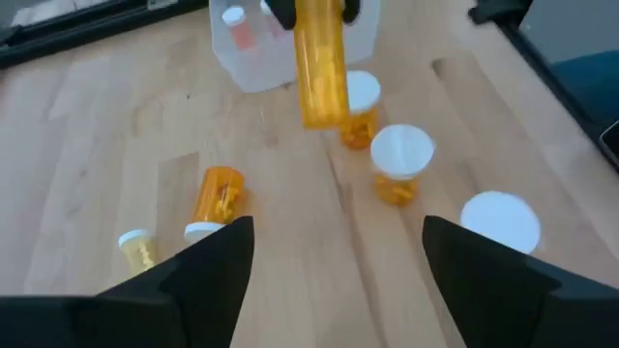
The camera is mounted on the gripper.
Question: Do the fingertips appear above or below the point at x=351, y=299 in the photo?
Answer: Above.

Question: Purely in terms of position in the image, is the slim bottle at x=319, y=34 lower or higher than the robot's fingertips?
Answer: Higher.

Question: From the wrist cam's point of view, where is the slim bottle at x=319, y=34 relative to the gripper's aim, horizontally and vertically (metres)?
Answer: Left by 0.007 m / up by 0.067 m.

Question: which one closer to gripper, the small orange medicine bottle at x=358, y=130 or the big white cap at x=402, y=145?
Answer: The big white cap.

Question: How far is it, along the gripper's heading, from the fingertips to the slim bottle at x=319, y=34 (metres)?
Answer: 0.050 m.

